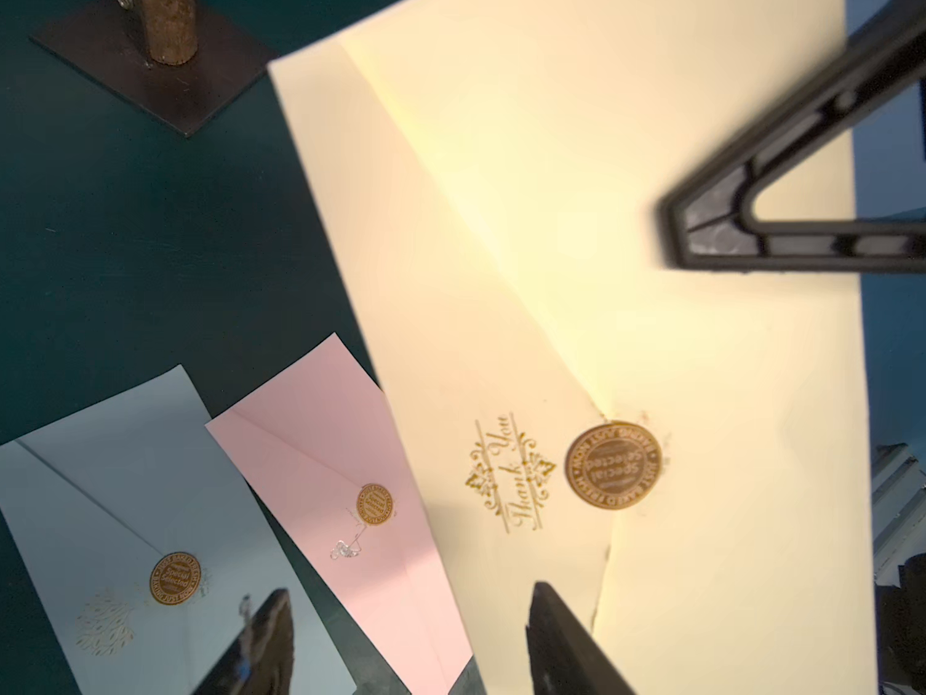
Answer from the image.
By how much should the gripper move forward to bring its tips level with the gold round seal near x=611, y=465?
3.0 centimetres
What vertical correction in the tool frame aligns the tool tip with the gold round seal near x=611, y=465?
0.9 centimetres up
